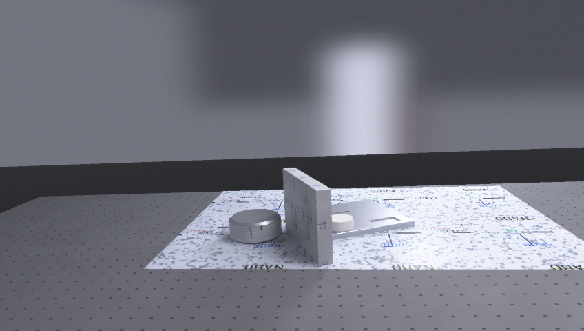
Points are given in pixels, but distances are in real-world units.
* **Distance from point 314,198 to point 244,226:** 15.1 cm
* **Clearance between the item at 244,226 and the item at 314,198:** 1.1 cm
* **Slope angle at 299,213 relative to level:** 90 degrees
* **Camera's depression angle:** 11 degrees
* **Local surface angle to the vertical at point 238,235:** 0 degrees
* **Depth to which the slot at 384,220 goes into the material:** 0.3 cm
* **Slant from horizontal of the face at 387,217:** 7 degrees
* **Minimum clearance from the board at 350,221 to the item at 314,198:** 1.5 cm
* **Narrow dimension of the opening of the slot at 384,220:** 2.6 cm
